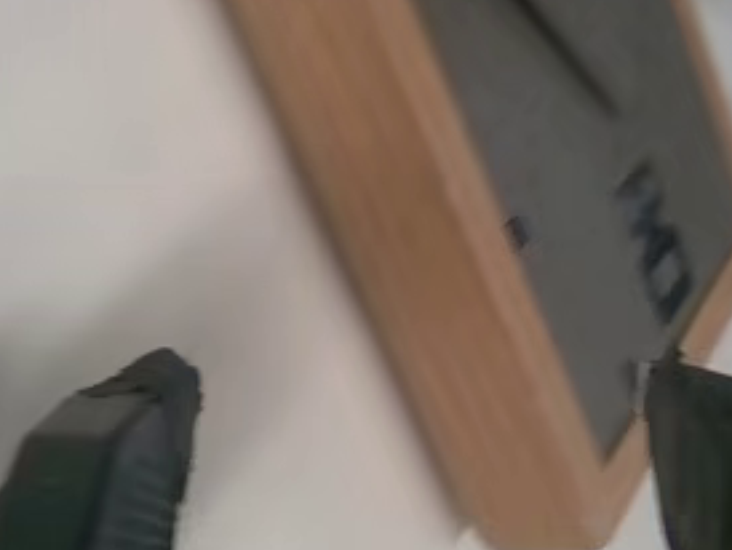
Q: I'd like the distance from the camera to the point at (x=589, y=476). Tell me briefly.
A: 15.8cm from the camera.
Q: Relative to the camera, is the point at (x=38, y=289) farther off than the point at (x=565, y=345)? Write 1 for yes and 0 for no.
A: 0
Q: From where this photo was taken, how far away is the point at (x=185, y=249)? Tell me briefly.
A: About 13.6cm.
